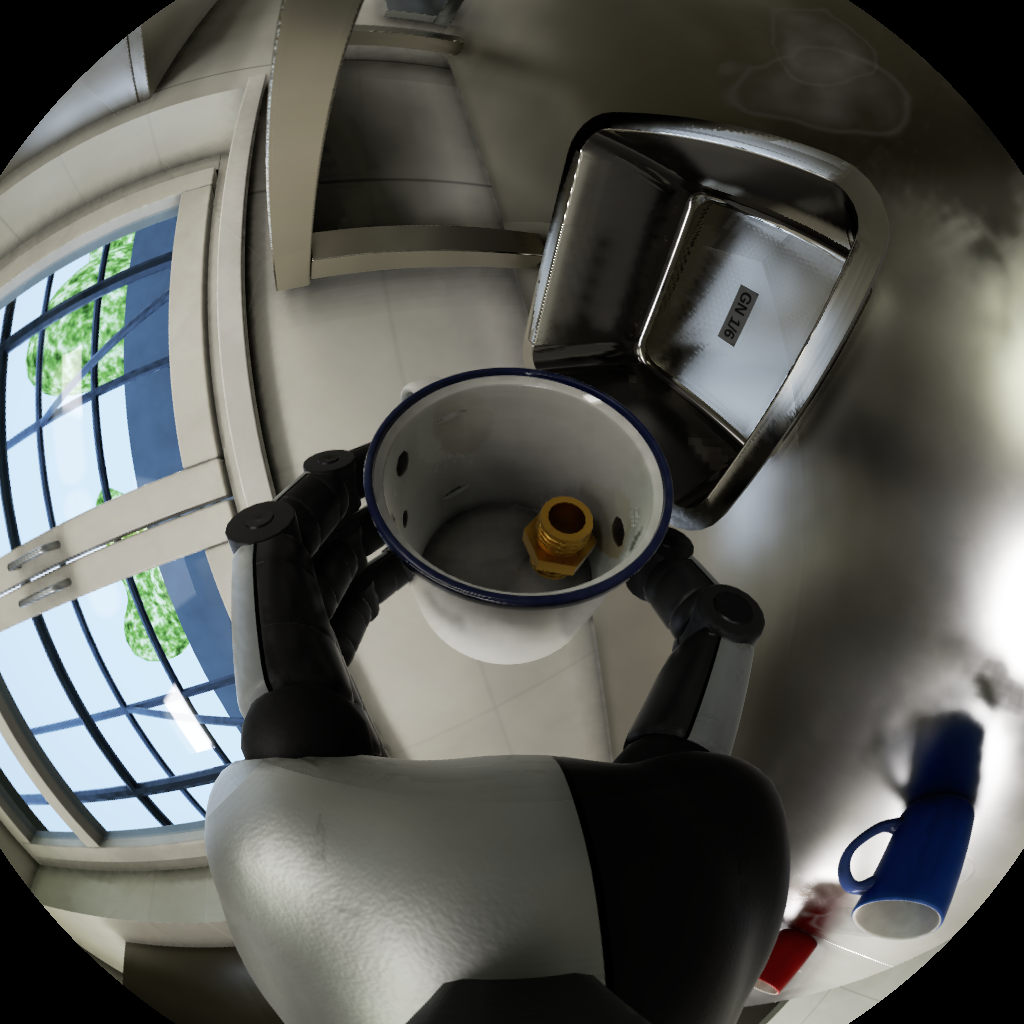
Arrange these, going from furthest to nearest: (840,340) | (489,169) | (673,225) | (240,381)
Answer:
(489,169) > (240,381) > (673,225) > (840,340)

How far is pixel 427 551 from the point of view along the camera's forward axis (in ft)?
0.549

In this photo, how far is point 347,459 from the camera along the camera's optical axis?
98 mm

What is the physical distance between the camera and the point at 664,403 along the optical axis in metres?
0.223

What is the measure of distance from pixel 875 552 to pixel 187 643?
19.293 ft

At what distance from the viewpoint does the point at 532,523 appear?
6.08 inches

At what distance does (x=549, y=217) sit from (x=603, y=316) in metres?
0.167

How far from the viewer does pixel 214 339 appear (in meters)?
0.306

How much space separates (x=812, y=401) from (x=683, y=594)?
6.58 inches

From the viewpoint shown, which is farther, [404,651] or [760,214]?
[404,651]

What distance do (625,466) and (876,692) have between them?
252 mm

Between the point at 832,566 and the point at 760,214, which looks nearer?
the point at 760,214

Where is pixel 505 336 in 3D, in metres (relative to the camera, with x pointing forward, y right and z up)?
(0.352, -0.007, 0.181)

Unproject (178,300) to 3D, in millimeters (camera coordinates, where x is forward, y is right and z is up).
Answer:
(262, -403, 256)

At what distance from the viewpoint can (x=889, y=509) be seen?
130 millimetres

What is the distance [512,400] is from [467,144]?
468 mm

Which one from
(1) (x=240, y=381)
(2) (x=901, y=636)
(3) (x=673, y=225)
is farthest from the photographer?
(1) (x=240, y=381)

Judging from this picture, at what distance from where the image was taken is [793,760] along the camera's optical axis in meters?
0.204

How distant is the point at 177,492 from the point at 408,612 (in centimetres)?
30.3

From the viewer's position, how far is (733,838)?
0.024m

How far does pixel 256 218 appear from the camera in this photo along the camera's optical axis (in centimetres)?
21.3

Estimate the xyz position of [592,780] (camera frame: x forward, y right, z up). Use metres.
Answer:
(0.031, 0.009, -0.028)

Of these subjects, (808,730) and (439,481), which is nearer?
(439,481)
